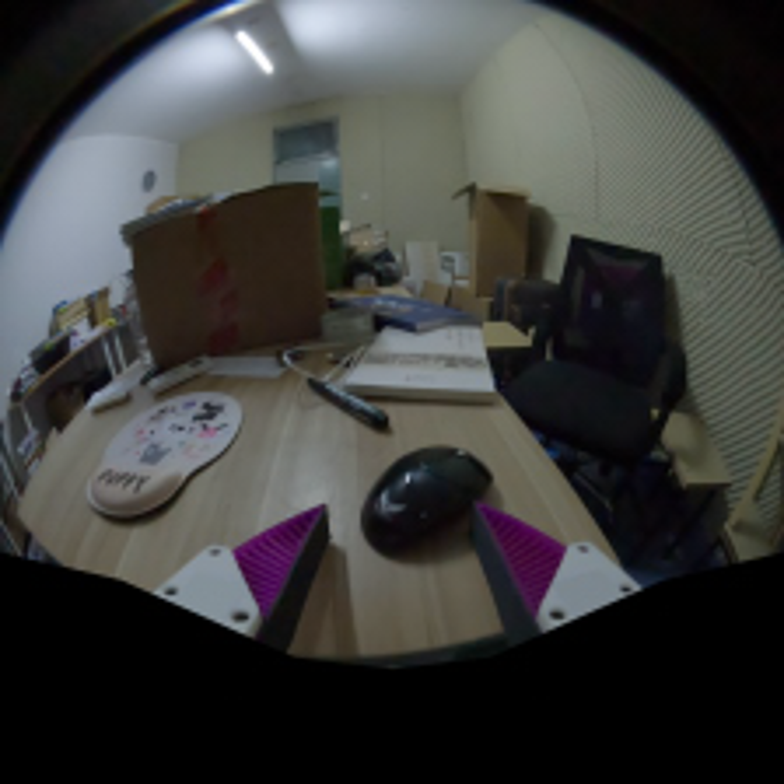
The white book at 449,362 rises 16 millimetres from the work surface.
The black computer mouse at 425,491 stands 36 millimetres high.
